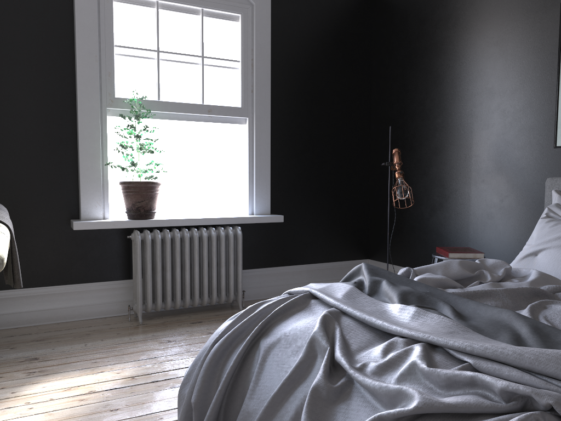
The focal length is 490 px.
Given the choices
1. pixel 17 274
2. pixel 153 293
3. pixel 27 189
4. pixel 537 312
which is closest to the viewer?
pixel 537 312

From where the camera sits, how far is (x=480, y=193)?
14.4 ft

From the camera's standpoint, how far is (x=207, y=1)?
15.3 feet

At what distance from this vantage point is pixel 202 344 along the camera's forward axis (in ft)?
12.3

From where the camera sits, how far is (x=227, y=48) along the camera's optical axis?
15.7ft

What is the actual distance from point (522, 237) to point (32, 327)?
13.8 ft

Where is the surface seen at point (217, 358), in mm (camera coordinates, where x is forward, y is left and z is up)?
(2253, 291, -642)

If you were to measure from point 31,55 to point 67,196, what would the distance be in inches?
48.0

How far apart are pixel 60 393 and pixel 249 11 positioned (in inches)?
150

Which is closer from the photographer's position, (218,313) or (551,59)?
(551,59)

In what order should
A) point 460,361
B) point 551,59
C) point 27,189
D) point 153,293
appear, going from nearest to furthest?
point 460,361
point 551,59
point 27,189
point 153,293

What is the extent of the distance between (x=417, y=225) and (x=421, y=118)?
3.65 feet

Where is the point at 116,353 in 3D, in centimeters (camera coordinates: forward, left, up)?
(354, 119, -97)

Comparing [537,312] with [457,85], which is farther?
[457,85]

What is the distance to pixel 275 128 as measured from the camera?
17.0 feet

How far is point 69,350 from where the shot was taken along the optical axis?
3609 millimetres

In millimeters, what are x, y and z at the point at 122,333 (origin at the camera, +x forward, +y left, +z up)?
(4014, 1306, -936)

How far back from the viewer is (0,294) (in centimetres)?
411

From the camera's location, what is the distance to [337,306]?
7.12 ft

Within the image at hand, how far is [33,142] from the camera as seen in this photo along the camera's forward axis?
164 inches

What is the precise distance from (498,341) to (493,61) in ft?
10.9

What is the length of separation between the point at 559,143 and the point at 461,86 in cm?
118

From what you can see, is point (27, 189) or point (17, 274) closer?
point (17, 274)
